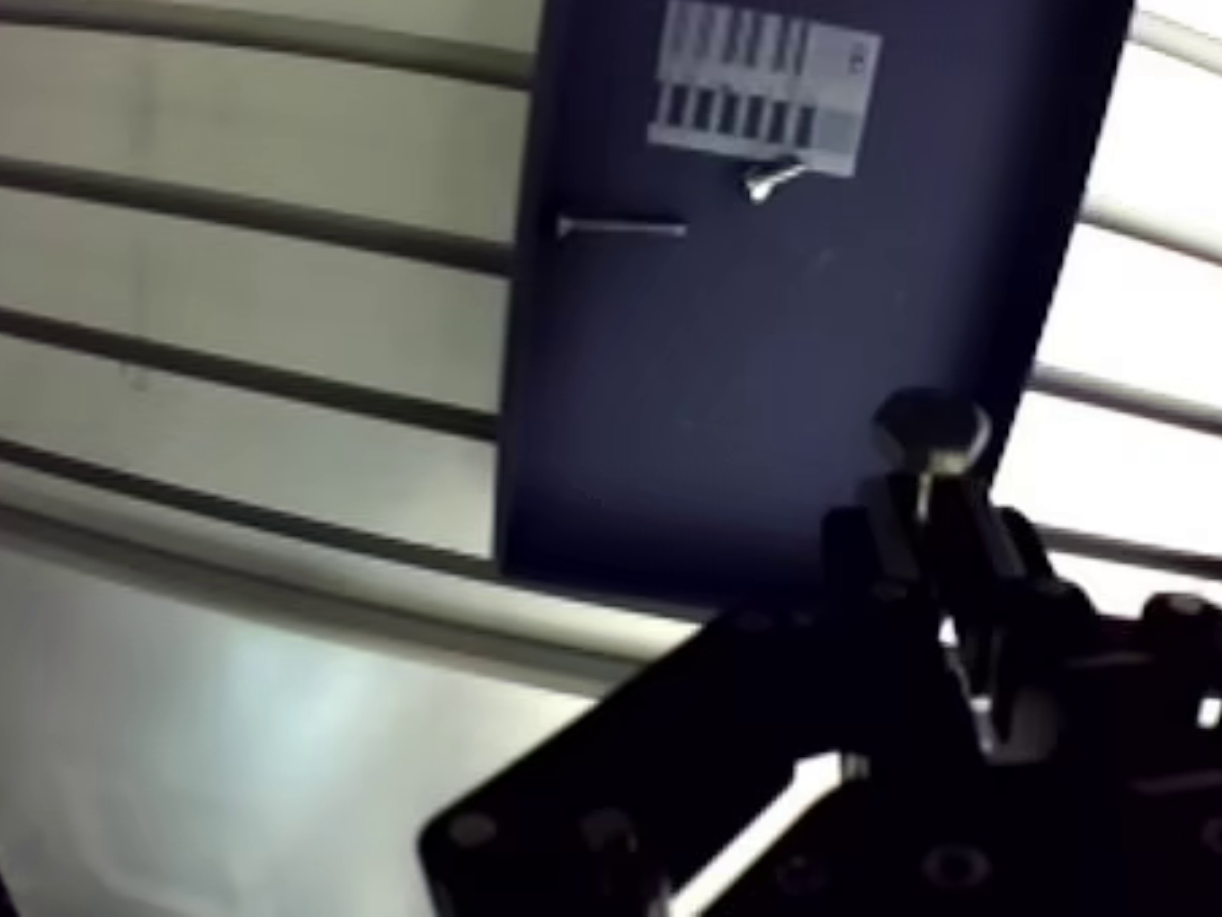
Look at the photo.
Kindly provide the distance between the tabletop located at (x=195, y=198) and the thin pin located at (x=621, y=227).
A. 7.1 inches
B. 4.9 inches
B
How long is it, the barcode label?
A. 3.0 inches
B. 2.0 inches
C. 4.6 inches
D. 1.3 inches
B
